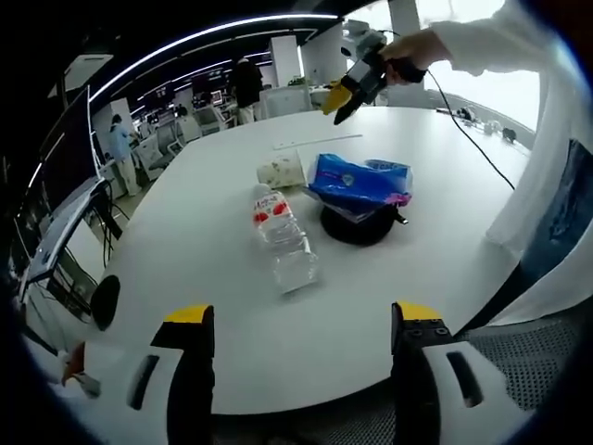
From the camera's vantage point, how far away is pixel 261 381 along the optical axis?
13.0 centimetres

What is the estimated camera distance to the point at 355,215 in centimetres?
22.8

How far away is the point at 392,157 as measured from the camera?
1.425 ft

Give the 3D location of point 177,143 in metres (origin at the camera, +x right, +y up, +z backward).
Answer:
(-1.953, 1.205, -2.414)

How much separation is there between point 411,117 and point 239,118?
101.54 inches

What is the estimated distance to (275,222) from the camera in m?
0.214

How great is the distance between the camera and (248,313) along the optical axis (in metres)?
0.188

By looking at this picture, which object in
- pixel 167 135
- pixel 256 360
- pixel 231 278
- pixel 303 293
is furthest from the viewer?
pixel 167 135

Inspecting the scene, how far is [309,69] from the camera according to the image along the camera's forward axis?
4.639 m

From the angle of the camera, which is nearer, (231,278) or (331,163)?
(231,278)

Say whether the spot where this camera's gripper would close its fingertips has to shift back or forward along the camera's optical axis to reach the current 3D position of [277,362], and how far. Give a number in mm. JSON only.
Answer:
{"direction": "forward", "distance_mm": 21}

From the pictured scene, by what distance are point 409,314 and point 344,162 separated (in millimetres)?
220

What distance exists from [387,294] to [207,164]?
60.7 centimetres

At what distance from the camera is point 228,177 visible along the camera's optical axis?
44.9cm

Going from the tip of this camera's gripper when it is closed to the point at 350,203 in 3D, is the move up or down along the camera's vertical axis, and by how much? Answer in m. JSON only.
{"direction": "up", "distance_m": 0.071}

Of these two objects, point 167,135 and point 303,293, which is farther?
point 167,135

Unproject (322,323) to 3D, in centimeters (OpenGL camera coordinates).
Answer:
(1.9, -10.0, -17.3)

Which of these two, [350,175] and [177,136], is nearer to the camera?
[350,175]

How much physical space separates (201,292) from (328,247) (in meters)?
0.174

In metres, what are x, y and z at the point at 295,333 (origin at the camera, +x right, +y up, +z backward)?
(-0.008, -0.109, -0.167)

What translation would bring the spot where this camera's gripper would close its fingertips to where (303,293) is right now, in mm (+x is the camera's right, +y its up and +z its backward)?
(3, -28, -77)

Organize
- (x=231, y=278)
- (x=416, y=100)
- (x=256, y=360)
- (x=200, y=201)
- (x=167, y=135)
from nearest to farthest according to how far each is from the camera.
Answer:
(x=256, y=360)
(x=231, y=278)
(x=200, y=201)
(x=416, y=100)
(x=167, y=135)

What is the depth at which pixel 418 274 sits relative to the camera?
19.4cm

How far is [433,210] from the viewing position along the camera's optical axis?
0.892ft

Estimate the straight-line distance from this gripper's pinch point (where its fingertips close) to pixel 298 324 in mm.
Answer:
72

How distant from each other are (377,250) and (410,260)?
1.79 inches

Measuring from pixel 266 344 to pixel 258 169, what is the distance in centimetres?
28.3
